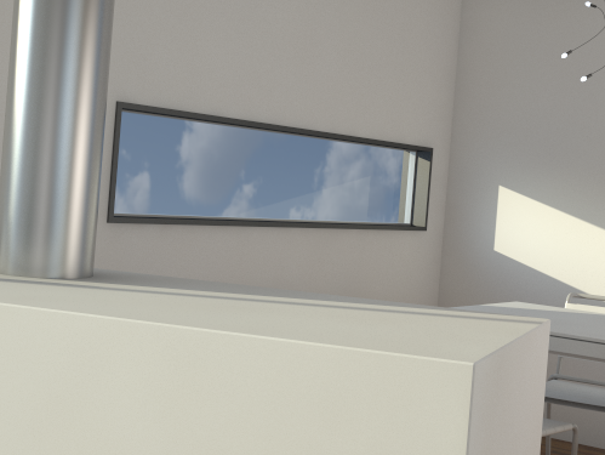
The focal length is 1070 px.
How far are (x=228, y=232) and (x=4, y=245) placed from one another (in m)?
1.73

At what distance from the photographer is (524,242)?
16.7 ft

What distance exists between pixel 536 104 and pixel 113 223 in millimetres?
2313

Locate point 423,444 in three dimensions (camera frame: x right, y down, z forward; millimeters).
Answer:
(188, 336, 1666)

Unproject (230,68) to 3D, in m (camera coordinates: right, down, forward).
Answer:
(-0.27, -0.60, 4.06)

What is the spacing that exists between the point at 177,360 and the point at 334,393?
282mm

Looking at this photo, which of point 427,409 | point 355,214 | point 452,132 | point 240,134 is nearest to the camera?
point 427,409

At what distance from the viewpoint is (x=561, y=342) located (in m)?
3.04

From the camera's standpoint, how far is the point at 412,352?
67.0 inches

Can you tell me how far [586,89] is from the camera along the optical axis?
16.1ft

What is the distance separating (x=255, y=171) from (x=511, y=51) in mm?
1580

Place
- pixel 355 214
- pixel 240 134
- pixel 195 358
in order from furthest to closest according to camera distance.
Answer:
pixel 355 214, pixel 240 134, pixel 195 358

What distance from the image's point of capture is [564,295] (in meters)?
4.97

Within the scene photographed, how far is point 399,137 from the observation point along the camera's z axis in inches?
197

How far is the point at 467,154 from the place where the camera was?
5307 mm

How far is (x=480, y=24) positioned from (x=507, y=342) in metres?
3.62

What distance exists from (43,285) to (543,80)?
3.35 metres

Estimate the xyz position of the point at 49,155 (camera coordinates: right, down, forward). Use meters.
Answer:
(-0.55, -0.16, 2.41)

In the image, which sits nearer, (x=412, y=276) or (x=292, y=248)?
(x=292, y=248)

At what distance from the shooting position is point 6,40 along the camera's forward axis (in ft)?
10.8

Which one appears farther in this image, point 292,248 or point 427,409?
point 292,248

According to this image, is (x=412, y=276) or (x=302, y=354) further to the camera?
(x=412, y=276)

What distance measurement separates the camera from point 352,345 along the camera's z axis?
1737 mm
